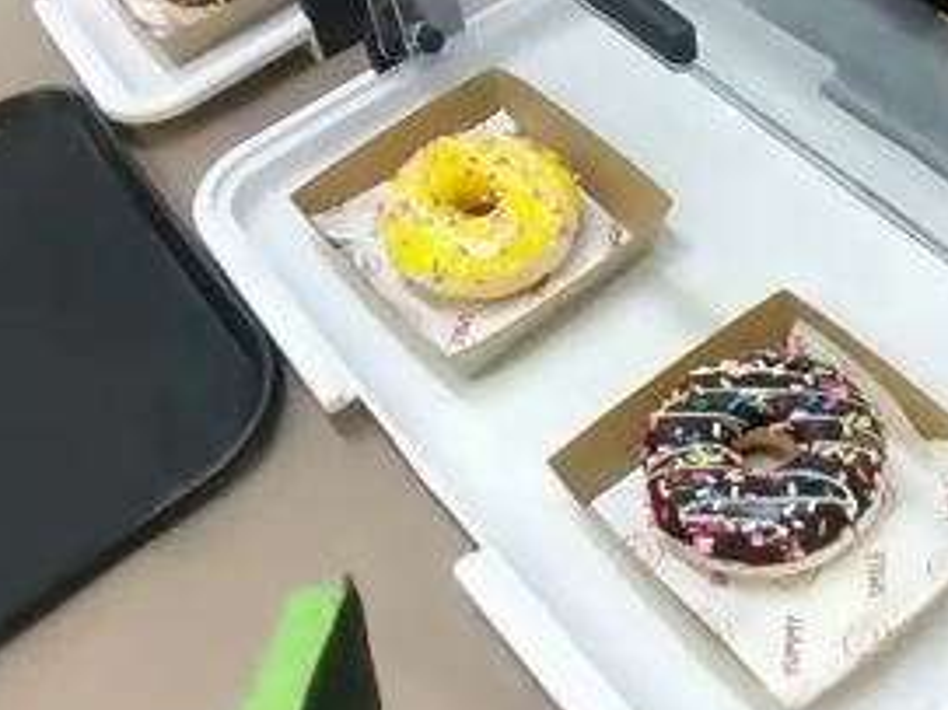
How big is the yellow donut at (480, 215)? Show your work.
True span ≈ 9.1 cm
Opposite edges: (383, 216), (578, 216)
Apparent span = 578 - 383 = 195 px
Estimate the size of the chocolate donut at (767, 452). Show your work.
True span ≈ 9.1 cm
Opposite edges: (649, 493), (883, 435)
Apparent span = sqrt((883 - 649)^2 + (493 - 435)^2) = 241 px
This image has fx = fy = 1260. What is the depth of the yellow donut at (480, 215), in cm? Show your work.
Distance from the camera = focal length * true span / apparent span = 1260 * 9.1 / 195 = 58.8 cm
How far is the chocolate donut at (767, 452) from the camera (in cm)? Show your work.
Distance from the camera = focal length * true span / apparent span = 1260 * 9.1 / 241 = 47.6 cm
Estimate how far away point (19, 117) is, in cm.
71.4
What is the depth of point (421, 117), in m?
0.631
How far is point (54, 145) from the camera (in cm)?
69.4
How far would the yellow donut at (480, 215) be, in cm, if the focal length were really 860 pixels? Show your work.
Distance from the camera = focal length * true span / apparent span = 860 * 9.1 / 195 = 40.1 cm
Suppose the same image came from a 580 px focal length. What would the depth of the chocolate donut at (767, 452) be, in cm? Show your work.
Distance from the camera = focal length * true span / apparent span = 580 * 9.1 / 241 = 21.9 cm
